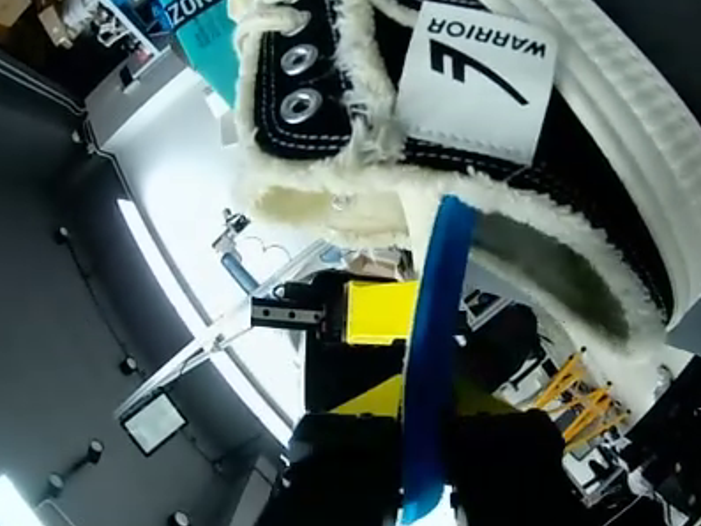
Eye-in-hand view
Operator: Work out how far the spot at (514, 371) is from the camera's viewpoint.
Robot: The depth is 1.86 m.
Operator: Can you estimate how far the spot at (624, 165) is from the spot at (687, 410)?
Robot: They're about 1.25 m apart.
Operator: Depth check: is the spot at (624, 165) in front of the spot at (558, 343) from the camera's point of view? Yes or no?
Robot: yes
